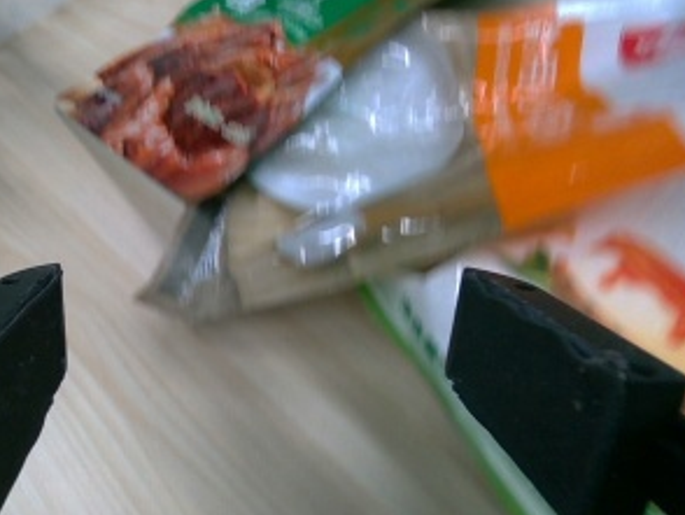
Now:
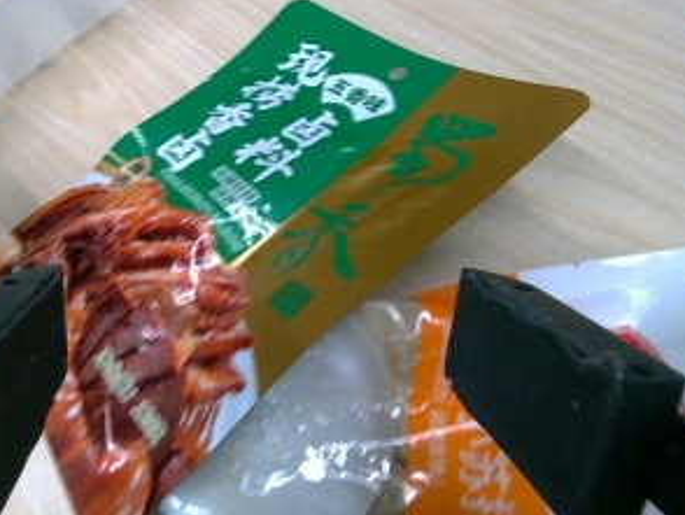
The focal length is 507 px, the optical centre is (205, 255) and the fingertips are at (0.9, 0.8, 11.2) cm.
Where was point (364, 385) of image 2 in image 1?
[433, 78]
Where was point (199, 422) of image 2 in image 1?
[289, 108]
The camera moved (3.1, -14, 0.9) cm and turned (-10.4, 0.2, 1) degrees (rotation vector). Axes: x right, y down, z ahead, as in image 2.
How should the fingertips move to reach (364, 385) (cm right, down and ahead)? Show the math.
Match in image 1: (433, 78)
Lens distortion: small
Corrected for the turn = (433, 78) rotated by (10.4, -0.2, -1) degrees = (446, -38)
Shift in y = -38 − 385 = -423 px
Pixels from centre = -38 − 255 = -293 px
Depth = (focal length × move down − pixels from centre × move ahead) ÷ shift = (507 × (-14) − (-293) × 0.9) ÷ (-423) = (-7098 − (-263.7)) ÷ (-423) = -6834.3 ÷ (-423) = 16.2 cm
Right of the camera = (x − centre x) × depth ÷ focal length = (364 − 205) × 16.2 ÷ 507 = 5.1 cm
Down from the camera = (y − centre y) × depth ÷ focal length = (385 − 255) × 16.2 ÷ 507 = 4.2 cm
Offset = (right, down, depth) − fingertips = (5.1, 4.2, 16.2) − (0.9, 0.8, 11.2) = (4.2, 3.4, 5.0) cm
Is that point where the fingertips would close? no
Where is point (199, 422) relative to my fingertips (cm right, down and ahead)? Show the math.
Match in image 1: (289, 108)
Lens distortion: small
Corrected for the turn = (289, 108) rotated by (10.4, -0.2, -1) degrees = (290, 0)
Shift in y = 0 − 422 = -422 px
Pixels from centre = 0 − 255 = -255 px
Depth = (focal length × move down − pixels from centre × move ahead) ÷ shift = (507 × (-14) − (-255) × 0.9) ÷ (-422) = (-7098 − (-229.5)) ÷ (-422) = -6868.5 ÷ (-422) = 16.3 cm
Right of the camera = (x − centre x) × depth ÷ focal length = (199 − 205) × 16.3 ÷ 507 = -0.2 cm
Down from the camera = (y − centre y) × depth ÷ focal length = (422 − 255) × 16.3 ÷ 507 = 5.4 cm
Offset = (right, down, depth) − fingertips = (-0.2, 5.4, 16.3) − (0.9, 0.8, 11.2) = (-1.1, 4.6, 5.1) cm
Is that point where the fingertips would close? no
